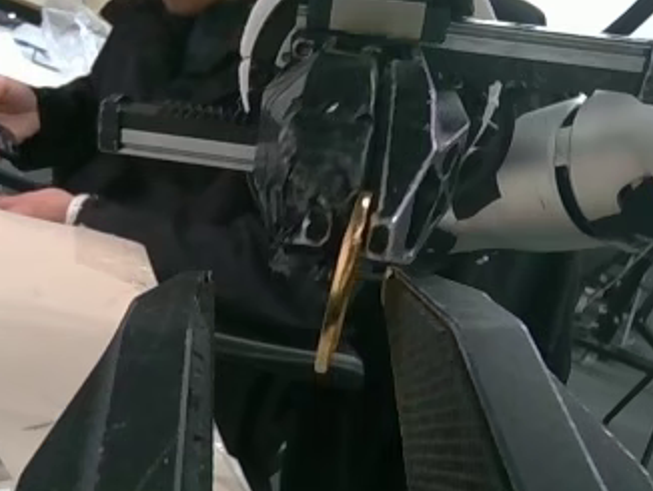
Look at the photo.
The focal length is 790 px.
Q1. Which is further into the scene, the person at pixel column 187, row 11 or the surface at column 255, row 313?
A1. the person at pixel column 187, row 11

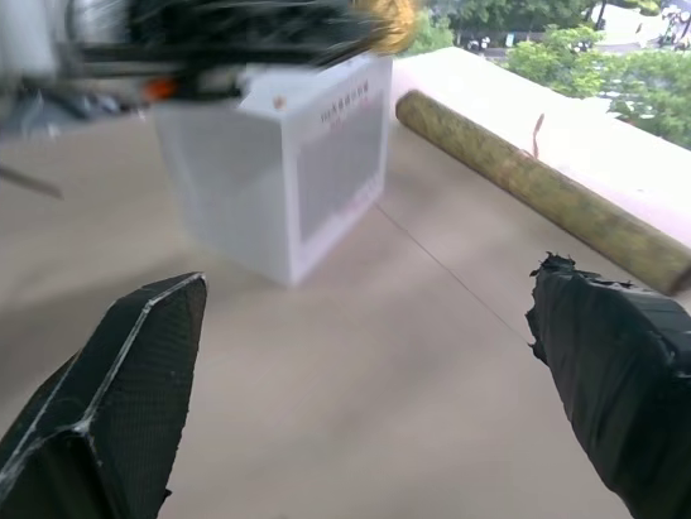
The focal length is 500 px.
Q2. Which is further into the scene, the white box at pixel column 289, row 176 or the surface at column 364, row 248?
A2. the surface at column 364, row 248

